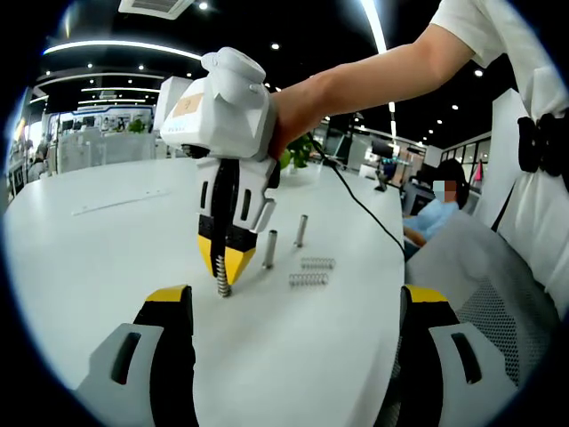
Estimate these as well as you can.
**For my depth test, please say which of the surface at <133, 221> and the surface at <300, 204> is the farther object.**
the surface at <300, 204>

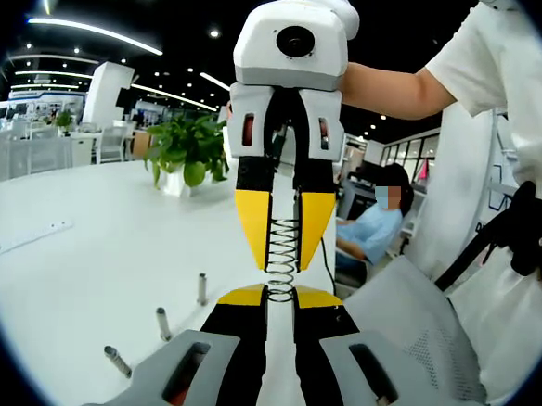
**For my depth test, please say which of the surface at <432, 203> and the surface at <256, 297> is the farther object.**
the surface at <432, 203>

